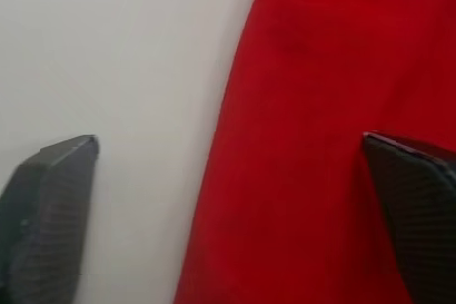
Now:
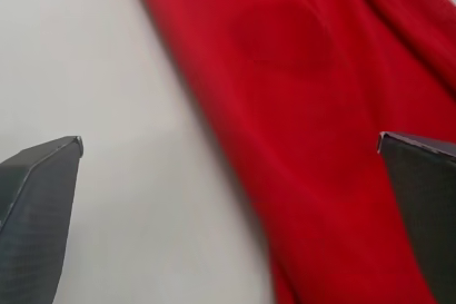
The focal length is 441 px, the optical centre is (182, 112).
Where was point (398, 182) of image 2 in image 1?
on the gripper
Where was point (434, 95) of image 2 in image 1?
out of view
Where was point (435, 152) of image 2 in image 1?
on the gripper
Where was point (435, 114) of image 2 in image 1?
out of view
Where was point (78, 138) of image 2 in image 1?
on the gripper
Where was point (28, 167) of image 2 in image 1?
on the gripper
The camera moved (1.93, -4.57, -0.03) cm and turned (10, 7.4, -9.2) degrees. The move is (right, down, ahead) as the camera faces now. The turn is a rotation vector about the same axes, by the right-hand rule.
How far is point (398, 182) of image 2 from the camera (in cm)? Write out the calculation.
Match in image 1: it moves with the camera, so can't triangulate
Depth by eye ≈ 8.9 cm
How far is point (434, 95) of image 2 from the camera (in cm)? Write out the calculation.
Match in image 1: out of view, so can't triangulate
Depth by eye ≈ 18.8 cm
